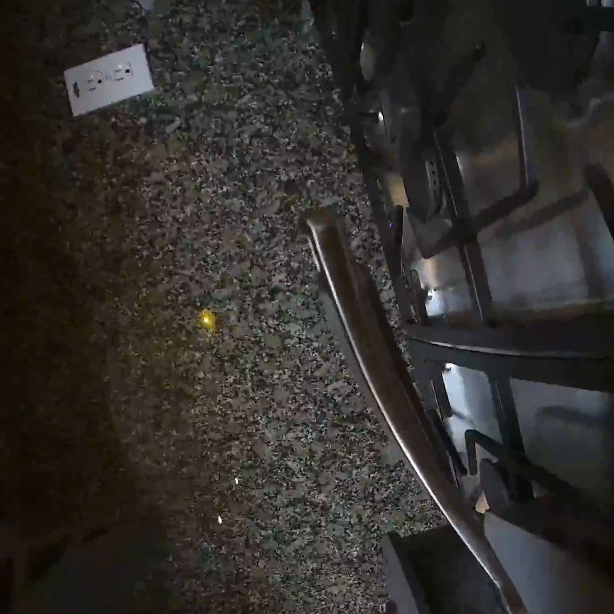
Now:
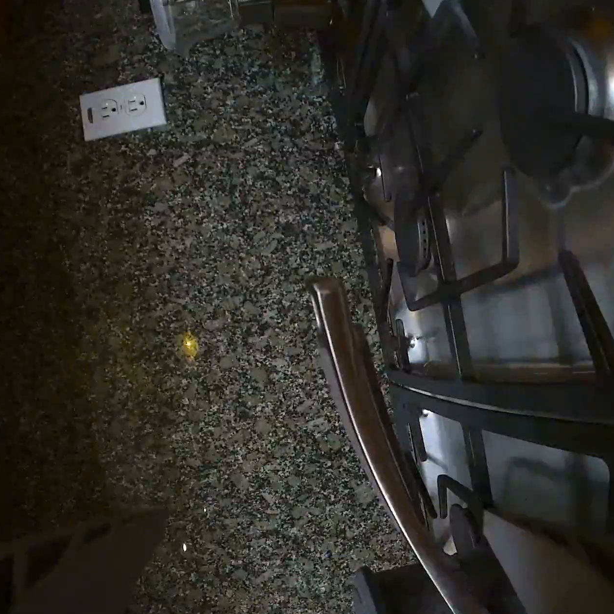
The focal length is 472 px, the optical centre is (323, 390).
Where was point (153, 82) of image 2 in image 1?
[138, 49]
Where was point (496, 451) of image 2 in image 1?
[526, 401]
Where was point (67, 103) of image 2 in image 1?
[51, 80]
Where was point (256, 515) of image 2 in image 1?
[282, 484]
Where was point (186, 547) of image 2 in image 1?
[218, 519]
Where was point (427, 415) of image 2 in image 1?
[450, 369]
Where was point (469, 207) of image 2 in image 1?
[481, 142]
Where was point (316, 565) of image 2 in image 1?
[347, 530]
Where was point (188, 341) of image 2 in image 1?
[199, 313]
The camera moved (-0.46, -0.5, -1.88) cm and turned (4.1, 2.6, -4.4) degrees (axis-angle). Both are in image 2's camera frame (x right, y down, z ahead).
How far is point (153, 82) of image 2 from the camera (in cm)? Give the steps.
Match in image 1: (138, 49)
Lens distortion: too large to triangulate
Estimated depth ≈ 59.0 cm
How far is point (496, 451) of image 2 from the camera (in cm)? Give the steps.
Match in image 1: (526, 401)
Lens distortion: small
With the camera's turn undone = (526, 401) rotated by (-4.1, -2.6, 4.4) degrees = (499, 449)
Parallax in x = 499 − 496 = 3 px, too small to triangulate
Estimated depth ≈ 30.7 cm
